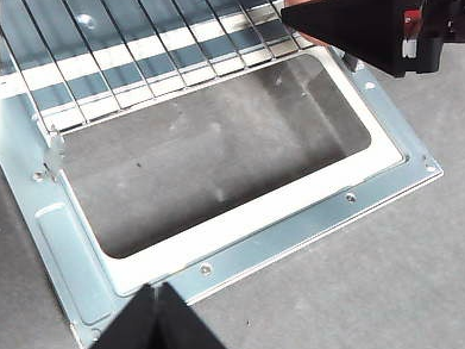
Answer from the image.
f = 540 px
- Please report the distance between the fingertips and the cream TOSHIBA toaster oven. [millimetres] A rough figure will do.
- About 290 mm
